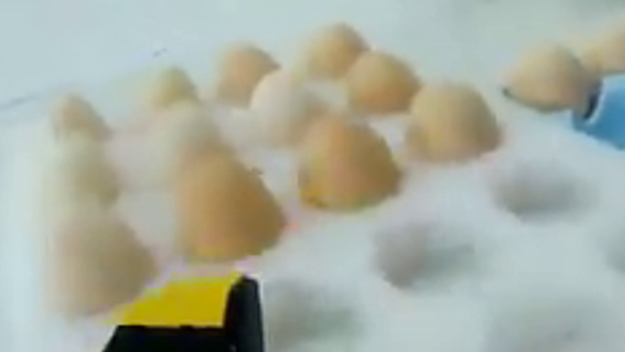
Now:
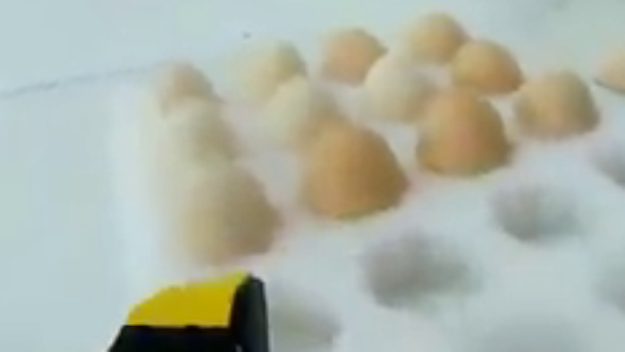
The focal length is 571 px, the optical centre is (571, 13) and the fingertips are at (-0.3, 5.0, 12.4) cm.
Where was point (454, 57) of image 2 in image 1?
[349, 72]
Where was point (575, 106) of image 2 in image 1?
[471, 125]
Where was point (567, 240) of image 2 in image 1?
[456, 281]
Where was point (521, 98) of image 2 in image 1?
[412, 118]
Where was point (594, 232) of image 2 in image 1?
[484, 272]
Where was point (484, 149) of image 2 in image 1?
[368, 179]
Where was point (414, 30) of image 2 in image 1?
[312, 43]
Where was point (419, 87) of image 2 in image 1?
[305, 107]
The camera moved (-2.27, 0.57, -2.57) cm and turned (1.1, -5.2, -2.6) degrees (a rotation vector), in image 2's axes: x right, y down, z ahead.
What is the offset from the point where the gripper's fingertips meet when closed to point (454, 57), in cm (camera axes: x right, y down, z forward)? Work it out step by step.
In image 1: (349, 72)
Lens distortion: too large to triangulate
Depth ≈ 29.9 cm
Right of the camera = (x − centre x) × depth ÷ focal length = (454 − 571) × 29.9 ÷ 571 = -6.1 cm
Down from the camera = (y − centre y) × depth ÷ focal length = (57 − 13) × 29.9 ÷ 571 = 2.3 cm
Offset = (right, down, depth) − fingertips = (-6.1, 2.3, 29.9) − (-0.3, 5.0, 12.4) = (-5.8, -2.7, 17.5) cm
Is that point where the fingertips would close? no
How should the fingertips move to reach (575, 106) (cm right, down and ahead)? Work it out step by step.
In image 1: (471, 125)
Lens distortion: small
With the camera's turn undone = (471, 125) rotated by (-1.1, 5.2, 2.6) degrees = (518, 132)
Parallax in x = 518 − 575 = -57 px
Pixels from centre = 518 − 571 = -53 px
Depth = (focal length × move right − pixels from centre × move ahead) ÷ parallax = (571 × (-2.27) − (-53) × (-2.57)) ÷ (-57) = (-1296.17 − 136.21) ÷ (-57) = -1432.38 ÷ (-57) = 25.1 cm
Right of the camera = (x − centre x) × depth ÷ focal length = (575 − 571) × 25.1 ÷ 571 = 0.2 cm
Down from the camera = (y − centre y) × depth ÷ focal length = (106 − 13) × 25.1 ÷ 571 = 4.1 cm
Offset = (right, down, depth) − fingertips = (0.2, 4.1, 25.1) − (-0.3, 5.0, 12.4) = (0.5, -0.9, 12.7) cm
Is that point where the fingertips would close? no
